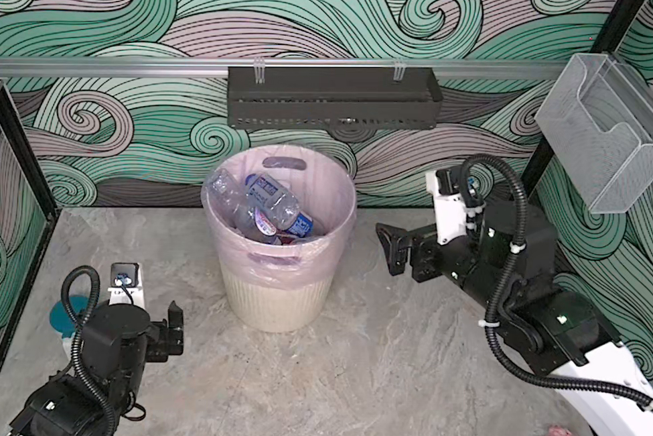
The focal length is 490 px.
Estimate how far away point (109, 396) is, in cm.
52.5
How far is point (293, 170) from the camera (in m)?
0.960
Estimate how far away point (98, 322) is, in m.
0.519
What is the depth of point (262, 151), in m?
0.935
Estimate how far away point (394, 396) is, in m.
0.919
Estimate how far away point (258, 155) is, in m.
0.934
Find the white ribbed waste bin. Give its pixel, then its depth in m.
(258, 304), 0.926 m
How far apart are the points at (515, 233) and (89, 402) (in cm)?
46.9
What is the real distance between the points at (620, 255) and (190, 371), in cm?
84.8
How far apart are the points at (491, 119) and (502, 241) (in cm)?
71.1
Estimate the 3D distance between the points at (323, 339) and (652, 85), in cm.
73.7
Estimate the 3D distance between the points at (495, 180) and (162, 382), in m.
0.929
